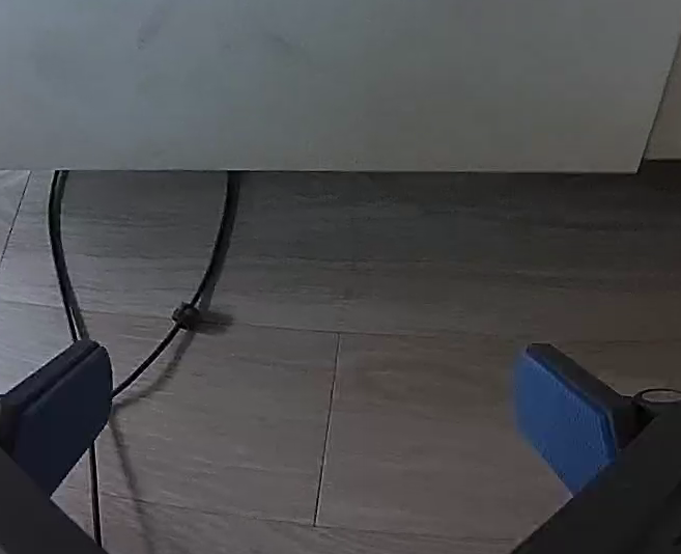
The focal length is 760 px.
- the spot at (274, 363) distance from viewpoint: 19.6in
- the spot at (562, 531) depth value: 2.7in
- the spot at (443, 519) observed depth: 17.4in
